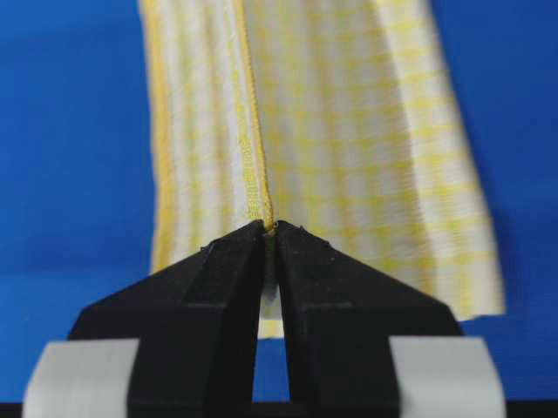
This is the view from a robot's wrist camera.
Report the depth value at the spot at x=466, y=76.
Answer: The spot at x=466, y=76 sits about 23.2cm away.
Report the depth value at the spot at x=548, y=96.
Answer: The spot at x=548, y=96 sits about 22.2cm away.
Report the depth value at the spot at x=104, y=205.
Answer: The spot at x=104, y=205 sits about 25.0cm away.
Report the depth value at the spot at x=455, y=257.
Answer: The spot at x=455, y=257 sits about 21.1cm away.
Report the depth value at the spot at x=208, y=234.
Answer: The spot at x=208, y=234 sits about 23.2cm away.
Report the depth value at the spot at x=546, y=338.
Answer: The spot at x=546, y=338 sits about 19.8cm away.
